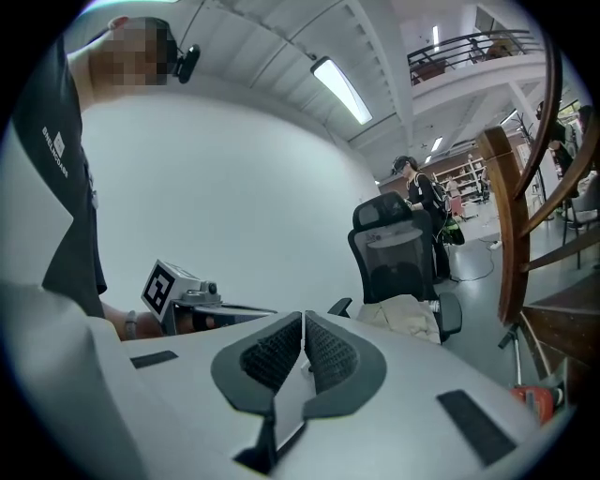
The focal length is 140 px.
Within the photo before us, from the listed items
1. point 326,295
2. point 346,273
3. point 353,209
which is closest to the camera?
point 326,295

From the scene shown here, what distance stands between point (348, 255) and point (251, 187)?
0.973 m

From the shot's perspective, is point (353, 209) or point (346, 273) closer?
point (346, 273)

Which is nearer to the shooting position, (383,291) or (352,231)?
(383,291)

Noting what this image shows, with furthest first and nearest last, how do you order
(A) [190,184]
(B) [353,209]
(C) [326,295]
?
(B) [353,209]
(C) [326,295]
(A) [190,184]

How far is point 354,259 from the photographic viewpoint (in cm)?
133.8

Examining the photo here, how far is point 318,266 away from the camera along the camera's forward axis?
94.1 centimetres

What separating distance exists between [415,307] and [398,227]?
1.517ft

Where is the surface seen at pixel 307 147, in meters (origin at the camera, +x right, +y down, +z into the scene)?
(0.037, -0.933, 1.265)

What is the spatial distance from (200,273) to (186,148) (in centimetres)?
59.5

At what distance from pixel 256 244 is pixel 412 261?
849 millimetres

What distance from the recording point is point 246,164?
725 mm

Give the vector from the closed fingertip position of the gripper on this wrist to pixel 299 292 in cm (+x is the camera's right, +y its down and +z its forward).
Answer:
(-2.0, 24.2, 67.0)

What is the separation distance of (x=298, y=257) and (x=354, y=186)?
5.246 feet

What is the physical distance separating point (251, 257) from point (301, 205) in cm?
52.0

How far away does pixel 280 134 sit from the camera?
1.018 meters

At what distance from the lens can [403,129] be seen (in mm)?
2324

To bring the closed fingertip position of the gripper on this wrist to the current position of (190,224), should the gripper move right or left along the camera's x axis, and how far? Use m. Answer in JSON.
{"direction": "left", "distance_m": 0.445}

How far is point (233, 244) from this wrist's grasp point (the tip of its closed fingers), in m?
0.571

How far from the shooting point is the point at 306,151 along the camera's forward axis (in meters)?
1.221

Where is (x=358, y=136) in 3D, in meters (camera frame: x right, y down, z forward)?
(1.077, -2.081, 2.339)

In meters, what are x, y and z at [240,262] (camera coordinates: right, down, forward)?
(-0.281, 0.097, 0.589)

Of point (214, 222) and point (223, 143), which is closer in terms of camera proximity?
point (214, 222)

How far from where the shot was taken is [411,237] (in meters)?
0.687

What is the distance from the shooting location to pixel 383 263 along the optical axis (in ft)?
2.676

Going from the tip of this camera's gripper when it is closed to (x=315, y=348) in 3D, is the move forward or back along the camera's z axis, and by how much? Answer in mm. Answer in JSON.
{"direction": "back", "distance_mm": 20}

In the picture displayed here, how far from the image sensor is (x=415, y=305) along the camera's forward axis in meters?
0.627
